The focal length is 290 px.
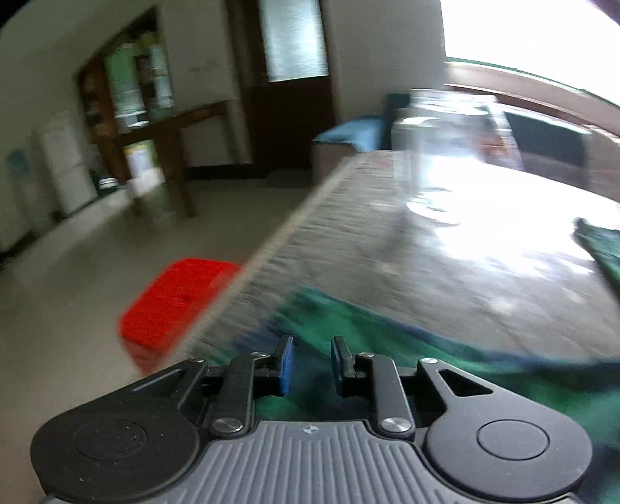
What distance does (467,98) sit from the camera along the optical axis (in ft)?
0.790

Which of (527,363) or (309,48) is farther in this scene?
(309,48)

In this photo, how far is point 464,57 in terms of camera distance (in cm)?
172.8

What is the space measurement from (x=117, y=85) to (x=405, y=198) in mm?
4536

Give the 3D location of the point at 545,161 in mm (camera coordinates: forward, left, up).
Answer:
(1268, -1464, 696)

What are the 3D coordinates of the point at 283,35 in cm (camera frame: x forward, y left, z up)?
(186.3, 24.9, 204.9)

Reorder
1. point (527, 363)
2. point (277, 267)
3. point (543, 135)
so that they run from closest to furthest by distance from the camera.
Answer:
1. point (527, 363)
2. point (277, 267)
3. point (543, 135)

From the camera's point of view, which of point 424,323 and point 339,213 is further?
point 339,213

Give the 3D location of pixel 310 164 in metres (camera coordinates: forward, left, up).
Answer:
(2.451, 0.019, 0.958)

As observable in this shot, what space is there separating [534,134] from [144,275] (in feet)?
8.493

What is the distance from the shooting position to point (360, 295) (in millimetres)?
228

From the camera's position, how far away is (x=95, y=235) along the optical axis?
2.224 meters

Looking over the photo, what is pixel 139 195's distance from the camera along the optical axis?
9.401 ft

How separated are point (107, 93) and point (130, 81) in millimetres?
450

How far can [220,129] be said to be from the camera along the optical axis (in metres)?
2.327

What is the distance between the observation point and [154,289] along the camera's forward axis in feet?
1.991

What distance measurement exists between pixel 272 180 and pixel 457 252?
2.385 metres

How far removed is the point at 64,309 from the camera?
139.5 cm

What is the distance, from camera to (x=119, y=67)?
8.066ft

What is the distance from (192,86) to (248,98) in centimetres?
60.4

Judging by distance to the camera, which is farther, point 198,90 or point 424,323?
point 198,90

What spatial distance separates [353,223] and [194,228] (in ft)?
6.201

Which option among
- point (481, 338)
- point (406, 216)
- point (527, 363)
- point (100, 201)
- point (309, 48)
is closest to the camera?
point (527, 363)
